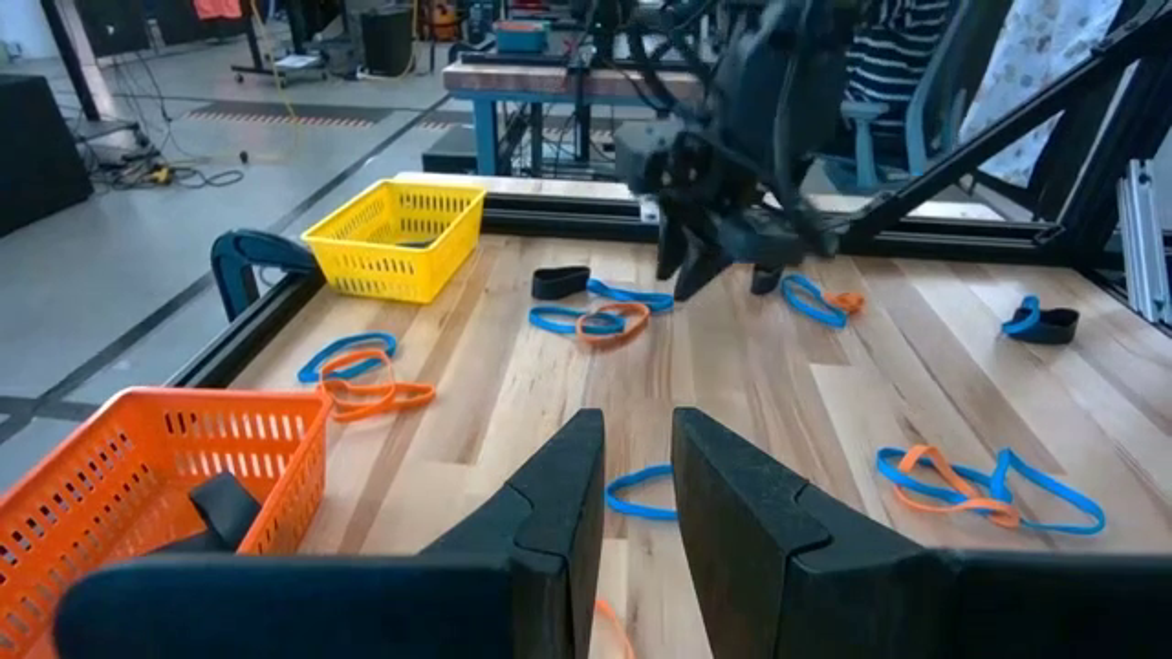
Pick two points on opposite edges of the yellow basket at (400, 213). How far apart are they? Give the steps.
Real size ≈ 14.5 cm
Edges: (305, 233), (472, 247)
Size in the image = sqrt((472 - 305)^2 + (247 - 233)^2) = 168 px
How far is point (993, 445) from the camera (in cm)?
37.4
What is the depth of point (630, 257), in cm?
59.3
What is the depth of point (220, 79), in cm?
501.4
